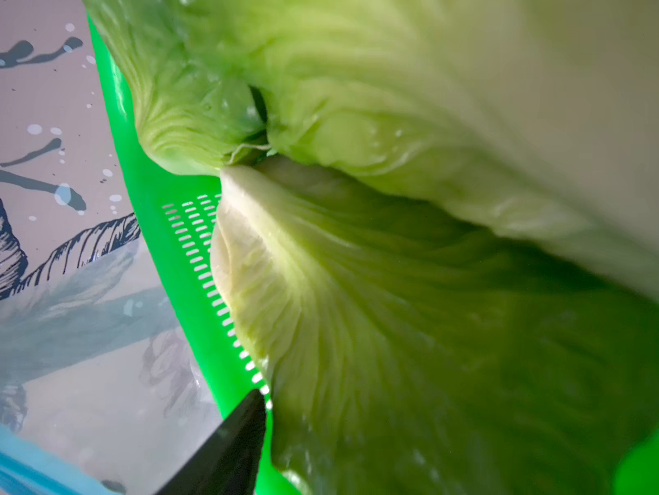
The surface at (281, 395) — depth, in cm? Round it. 9 centimetres
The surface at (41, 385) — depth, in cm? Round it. 48 centimetres
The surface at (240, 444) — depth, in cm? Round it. 8 centimetres
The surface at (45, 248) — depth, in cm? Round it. 46 centimetres
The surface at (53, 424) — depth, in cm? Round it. 49 centimetres
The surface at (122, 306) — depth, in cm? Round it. 53 centimetres
